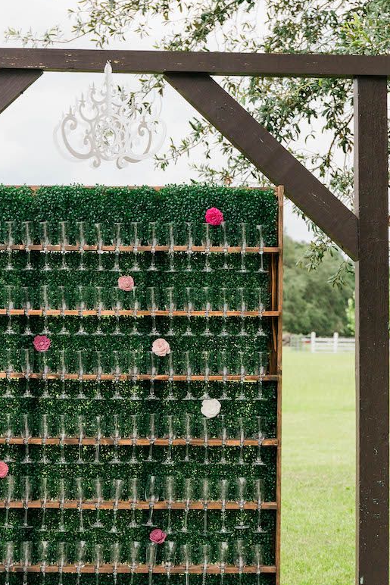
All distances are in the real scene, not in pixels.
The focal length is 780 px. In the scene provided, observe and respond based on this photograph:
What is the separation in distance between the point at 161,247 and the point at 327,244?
256cm

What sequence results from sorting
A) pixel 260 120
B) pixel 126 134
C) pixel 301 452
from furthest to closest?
pixel 301 452 > pixel 260 120 > pixel 126 134

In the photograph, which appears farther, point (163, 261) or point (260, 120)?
point (260, 120)

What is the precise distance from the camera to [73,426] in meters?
4.15

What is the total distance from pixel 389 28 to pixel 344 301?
65.1ft

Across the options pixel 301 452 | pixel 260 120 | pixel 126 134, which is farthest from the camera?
pixel 301 452

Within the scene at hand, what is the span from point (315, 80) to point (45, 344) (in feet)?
10.5

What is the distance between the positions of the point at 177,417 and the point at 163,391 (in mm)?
160

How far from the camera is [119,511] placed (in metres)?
4.16

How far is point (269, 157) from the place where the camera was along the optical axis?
3.84m

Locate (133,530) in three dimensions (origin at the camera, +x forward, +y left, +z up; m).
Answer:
(4.14, 0.32, -1.25)

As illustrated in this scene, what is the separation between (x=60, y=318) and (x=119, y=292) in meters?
0.36

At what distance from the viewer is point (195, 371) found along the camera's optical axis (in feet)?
13.6

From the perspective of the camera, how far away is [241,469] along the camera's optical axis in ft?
13.7

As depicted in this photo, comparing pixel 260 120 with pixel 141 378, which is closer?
pixel 141 378

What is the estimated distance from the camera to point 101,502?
4081 mm

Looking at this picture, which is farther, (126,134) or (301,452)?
(301,452)

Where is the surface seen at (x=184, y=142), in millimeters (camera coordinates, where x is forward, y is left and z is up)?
(6651, 90, 1272)

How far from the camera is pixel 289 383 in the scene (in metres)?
19.7

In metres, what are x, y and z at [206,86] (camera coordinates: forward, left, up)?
(3.82, -0.06, 1.01)

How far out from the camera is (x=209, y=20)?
659cm

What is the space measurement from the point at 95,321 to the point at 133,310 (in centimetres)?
24

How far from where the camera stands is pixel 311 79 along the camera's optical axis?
6193 millimetres
